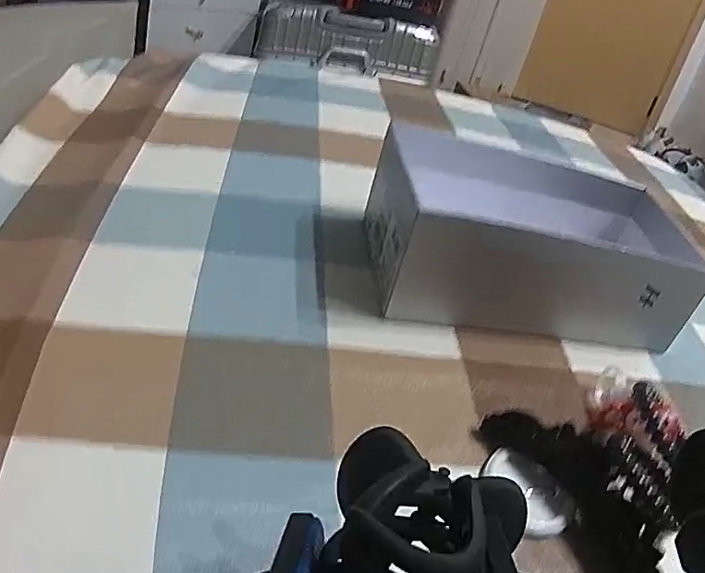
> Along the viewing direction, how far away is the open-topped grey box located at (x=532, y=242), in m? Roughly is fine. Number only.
0.25
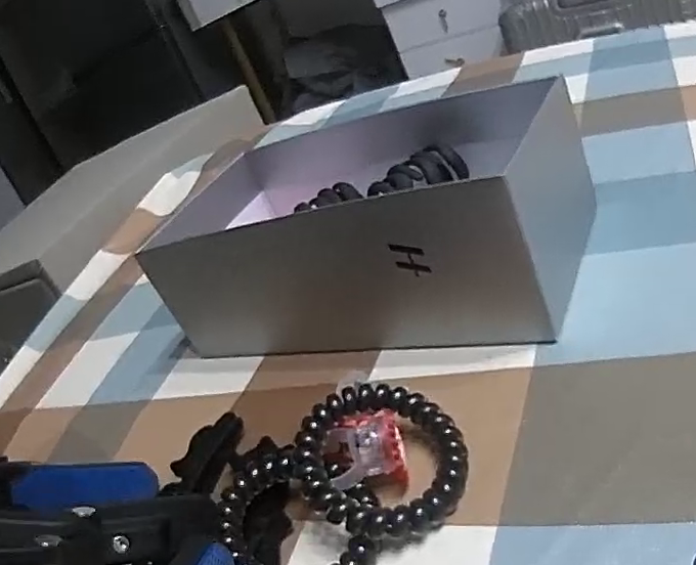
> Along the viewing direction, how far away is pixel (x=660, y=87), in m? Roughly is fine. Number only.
0.35
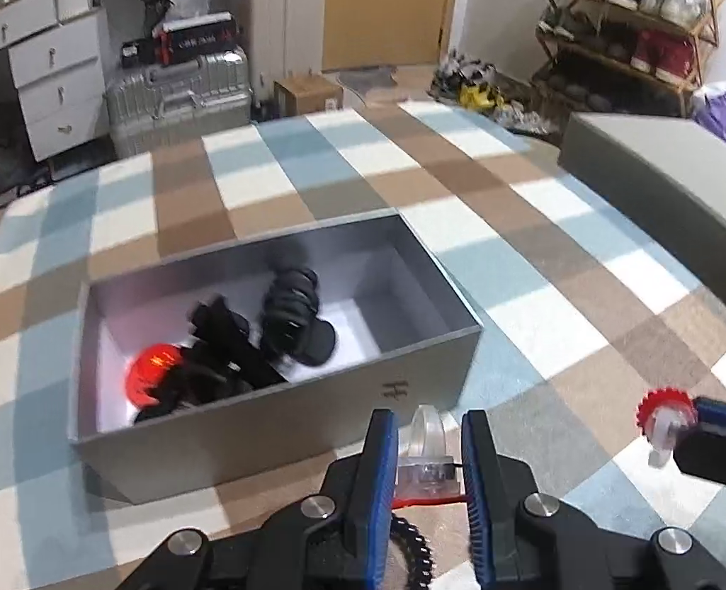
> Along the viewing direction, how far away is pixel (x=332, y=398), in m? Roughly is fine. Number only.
0.17
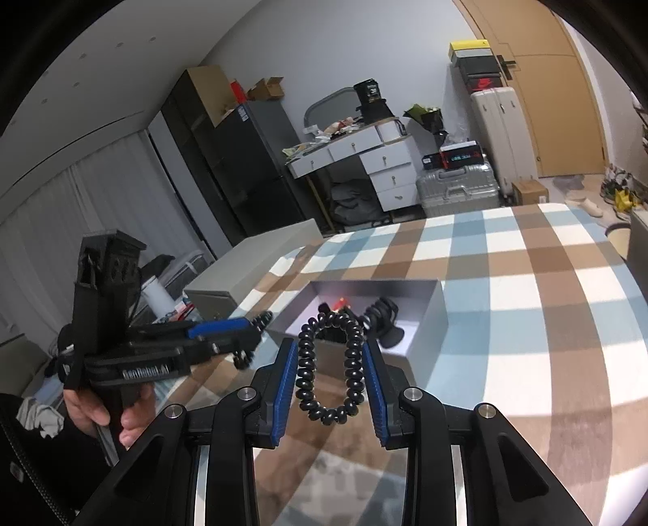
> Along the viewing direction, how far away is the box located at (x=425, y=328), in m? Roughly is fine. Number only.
0.19
